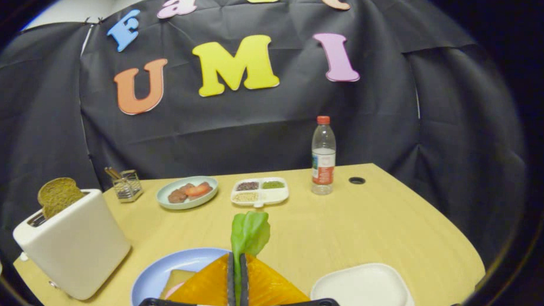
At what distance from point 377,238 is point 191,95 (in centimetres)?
89.3

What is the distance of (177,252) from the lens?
25.1 centimetres

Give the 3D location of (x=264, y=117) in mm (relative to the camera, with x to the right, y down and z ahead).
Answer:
(-28, -175, 812)

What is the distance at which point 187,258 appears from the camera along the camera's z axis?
254 millimetres

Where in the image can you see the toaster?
(75,245)

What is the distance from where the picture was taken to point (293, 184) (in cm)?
60.9

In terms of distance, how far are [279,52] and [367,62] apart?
1.430ft

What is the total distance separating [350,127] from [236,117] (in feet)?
1.722

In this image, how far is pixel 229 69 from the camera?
763 millimetres

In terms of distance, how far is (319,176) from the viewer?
1.662ft

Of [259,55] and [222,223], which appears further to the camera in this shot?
[259,55]

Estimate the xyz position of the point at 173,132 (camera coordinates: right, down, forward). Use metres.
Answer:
(-0.450, -0.118, 0.793)

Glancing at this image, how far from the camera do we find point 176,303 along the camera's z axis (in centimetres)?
4.8

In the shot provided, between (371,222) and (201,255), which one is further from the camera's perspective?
(371,222)

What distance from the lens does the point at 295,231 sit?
0.362 metres

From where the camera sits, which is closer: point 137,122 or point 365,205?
point 365,205

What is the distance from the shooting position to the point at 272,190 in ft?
1.786

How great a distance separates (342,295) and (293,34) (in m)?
1.035
